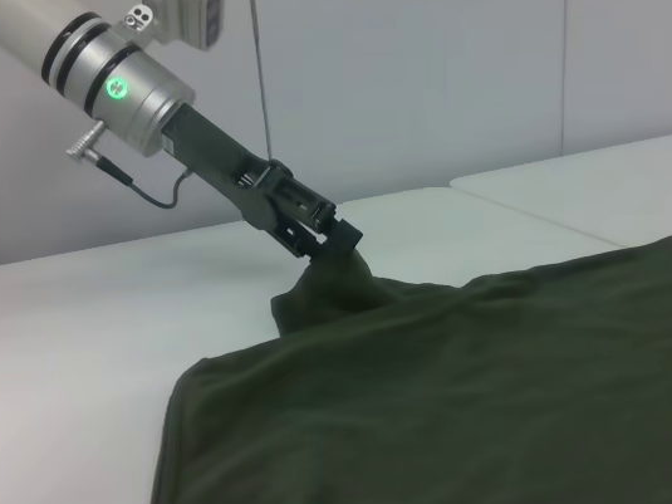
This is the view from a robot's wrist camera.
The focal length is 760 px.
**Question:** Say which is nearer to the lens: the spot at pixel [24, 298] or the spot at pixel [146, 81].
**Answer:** The spot at pixel [146, 81], by the look of it.

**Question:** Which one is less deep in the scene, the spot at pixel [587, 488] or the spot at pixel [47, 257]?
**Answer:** The spot at pixel [587, 488] is nearer.

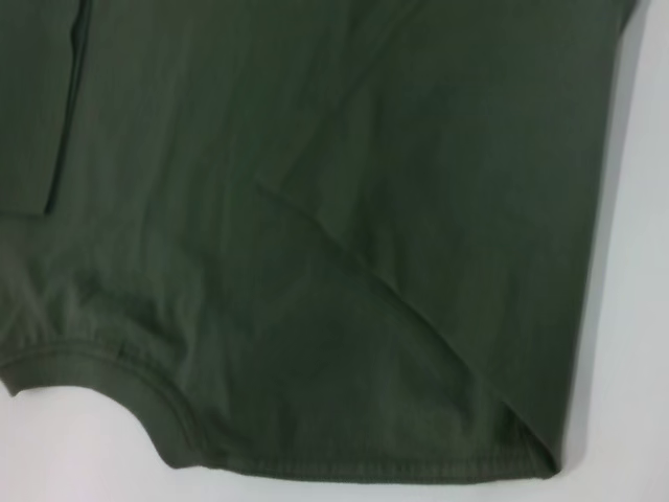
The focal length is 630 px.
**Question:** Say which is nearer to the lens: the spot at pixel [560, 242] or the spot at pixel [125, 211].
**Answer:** The spot at pixel [560, 242], by the look of it.

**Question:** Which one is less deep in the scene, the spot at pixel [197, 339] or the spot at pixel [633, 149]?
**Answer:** The spot at pixel [633, 149] is nearer.

